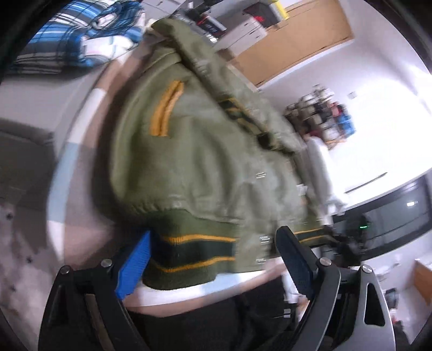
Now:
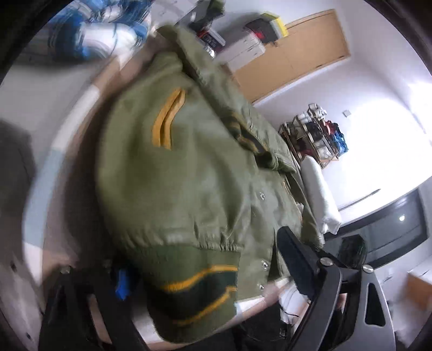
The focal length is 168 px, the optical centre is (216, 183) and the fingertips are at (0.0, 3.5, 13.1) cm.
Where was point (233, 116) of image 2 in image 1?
[230, 101]
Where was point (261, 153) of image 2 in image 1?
[260, 135]
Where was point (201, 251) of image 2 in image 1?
[198, 220]
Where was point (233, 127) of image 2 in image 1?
[231, 111]
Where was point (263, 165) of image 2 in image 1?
[263, 146]
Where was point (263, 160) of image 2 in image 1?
[264, 141]
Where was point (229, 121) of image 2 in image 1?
[227, 105]
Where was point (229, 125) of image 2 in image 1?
[228, 109]
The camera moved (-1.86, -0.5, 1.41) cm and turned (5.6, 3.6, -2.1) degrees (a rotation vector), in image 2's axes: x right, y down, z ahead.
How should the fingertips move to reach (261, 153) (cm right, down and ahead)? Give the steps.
Match in image 1: (260, 135)
Lens distortion: too large to triangulate
Estimated depth: about 35.0 cm
Right of the camera: about 9.6 cm
Down from the camera: about -6.5 cm
Offset = (right, down, depth) - fingertips = (9.6, -6.5, 35.0) - (0.0, 3.5, 13.1) = (9.6, -10.0, 21.9) cm
Would closing now pinch that exact spot? no
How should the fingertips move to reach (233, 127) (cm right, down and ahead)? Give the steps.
Match in image 1: (231, 111)
Lens distortion: too large to triangulate
Estimated depth: about 28.2 cm
Right of the camera: about 2.9 cm
Down from the camera: about -9.9 cm
Offset = (right, down, depth) - fingertips = (2.9, -9.9, 28.2) - (0.0, 3.5, 13.1) = (2.9, -13.4, 15.1) cm
Would closing now pinch that exact spot? no
